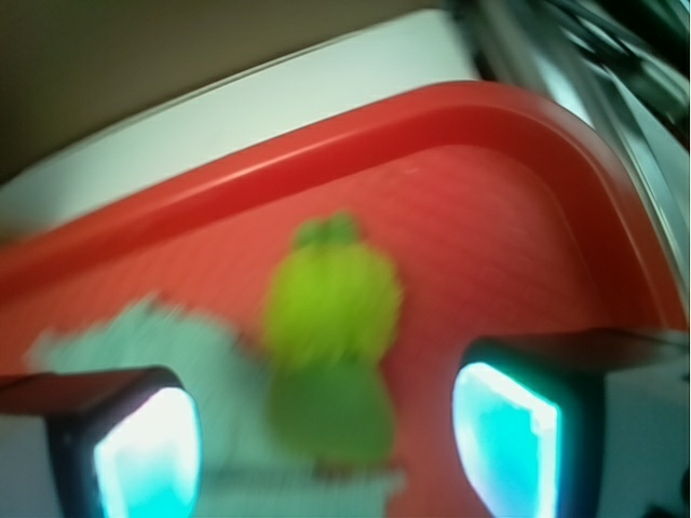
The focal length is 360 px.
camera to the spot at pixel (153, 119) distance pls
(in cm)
Roughly 15.6 centimeters from the viewpoint.
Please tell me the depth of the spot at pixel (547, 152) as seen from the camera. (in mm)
It's 123 millimeters away.
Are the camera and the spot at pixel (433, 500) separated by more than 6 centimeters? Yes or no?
Yes.
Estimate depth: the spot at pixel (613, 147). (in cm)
Close to 11.7 centimeters.
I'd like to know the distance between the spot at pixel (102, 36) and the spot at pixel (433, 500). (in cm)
About 20.3 centimeters, straight-line.
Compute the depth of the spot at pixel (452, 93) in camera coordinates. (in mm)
Its depth is about 123 millimeters.
